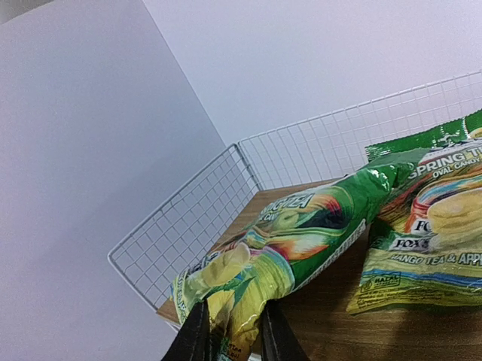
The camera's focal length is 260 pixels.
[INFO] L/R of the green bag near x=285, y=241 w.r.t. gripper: right
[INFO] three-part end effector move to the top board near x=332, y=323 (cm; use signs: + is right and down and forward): (5.3, 3.4, 1.1)
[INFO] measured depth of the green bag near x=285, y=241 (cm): 10.1
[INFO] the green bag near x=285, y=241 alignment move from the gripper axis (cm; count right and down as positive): (2.1, -2.2)
